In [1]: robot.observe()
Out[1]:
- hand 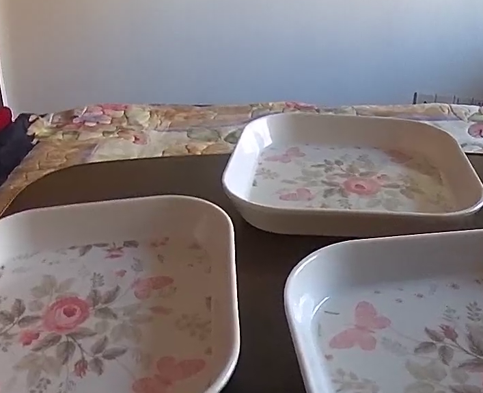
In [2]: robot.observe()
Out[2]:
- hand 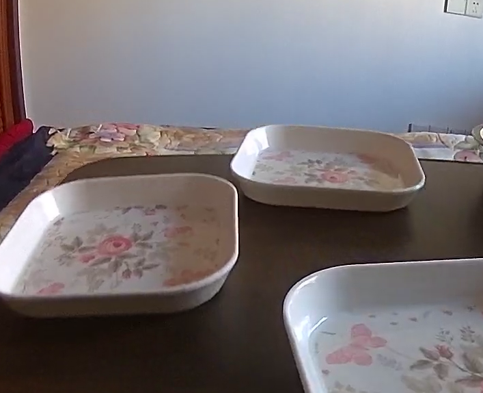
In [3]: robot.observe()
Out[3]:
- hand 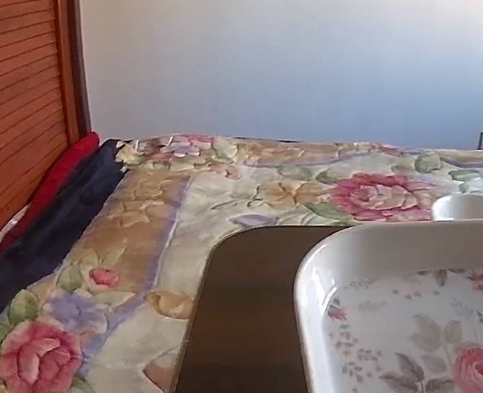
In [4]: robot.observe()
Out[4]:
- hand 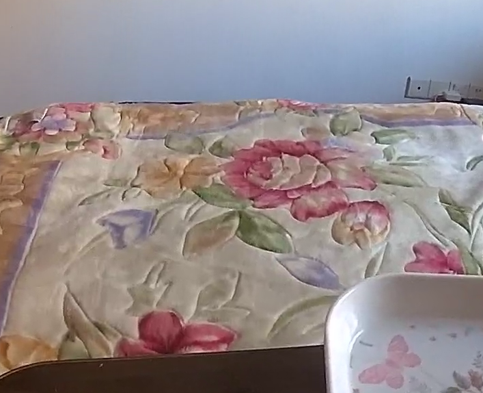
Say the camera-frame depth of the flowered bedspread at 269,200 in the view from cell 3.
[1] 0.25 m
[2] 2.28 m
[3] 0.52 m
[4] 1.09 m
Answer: [4]
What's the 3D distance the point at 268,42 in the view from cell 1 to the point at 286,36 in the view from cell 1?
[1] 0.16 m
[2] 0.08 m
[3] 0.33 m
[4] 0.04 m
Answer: [2]
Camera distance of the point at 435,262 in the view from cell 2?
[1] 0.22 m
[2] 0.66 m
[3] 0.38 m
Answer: [1]
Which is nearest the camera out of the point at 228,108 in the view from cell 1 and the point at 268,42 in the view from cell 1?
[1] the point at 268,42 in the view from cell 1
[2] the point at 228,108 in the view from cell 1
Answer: [2]
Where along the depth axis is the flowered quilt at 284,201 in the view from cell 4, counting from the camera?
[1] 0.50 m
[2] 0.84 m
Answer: [2]
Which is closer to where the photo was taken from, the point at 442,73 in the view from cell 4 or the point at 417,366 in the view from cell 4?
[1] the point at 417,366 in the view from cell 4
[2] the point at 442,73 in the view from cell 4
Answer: [1]
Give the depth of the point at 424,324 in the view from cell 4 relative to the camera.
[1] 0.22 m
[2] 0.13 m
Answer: [1]
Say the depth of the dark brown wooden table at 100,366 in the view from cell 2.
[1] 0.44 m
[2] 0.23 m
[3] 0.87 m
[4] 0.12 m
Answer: [2]
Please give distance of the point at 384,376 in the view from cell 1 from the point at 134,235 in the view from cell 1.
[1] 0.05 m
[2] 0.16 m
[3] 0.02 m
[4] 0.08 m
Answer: [2]
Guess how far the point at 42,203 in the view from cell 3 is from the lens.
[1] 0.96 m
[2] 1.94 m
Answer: [1]
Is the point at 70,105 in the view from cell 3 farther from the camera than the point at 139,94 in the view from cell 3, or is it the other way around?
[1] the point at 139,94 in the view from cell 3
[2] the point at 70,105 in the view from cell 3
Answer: [1]
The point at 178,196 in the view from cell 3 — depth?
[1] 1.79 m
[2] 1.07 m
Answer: [2]
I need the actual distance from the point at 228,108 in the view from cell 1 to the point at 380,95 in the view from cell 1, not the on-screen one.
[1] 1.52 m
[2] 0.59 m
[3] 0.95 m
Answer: [3]
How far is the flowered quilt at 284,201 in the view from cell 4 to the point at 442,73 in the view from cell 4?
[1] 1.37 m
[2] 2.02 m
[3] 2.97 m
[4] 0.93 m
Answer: [1]
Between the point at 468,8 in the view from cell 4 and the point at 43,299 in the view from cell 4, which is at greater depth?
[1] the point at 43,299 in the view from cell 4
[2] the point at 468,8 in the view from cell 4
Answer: [2]
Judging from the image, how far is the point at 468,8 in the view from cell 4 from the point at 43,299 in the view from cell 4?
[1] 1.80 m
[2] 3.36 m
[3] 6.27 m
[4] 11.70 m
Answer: [1]
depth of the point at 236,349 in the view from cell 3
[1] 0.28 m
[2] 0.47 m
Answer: [1]
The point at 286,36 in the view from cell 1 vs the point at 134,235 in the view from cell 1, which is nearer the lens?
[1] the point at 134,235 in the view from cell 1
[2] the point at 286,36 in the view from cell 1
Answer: [1]
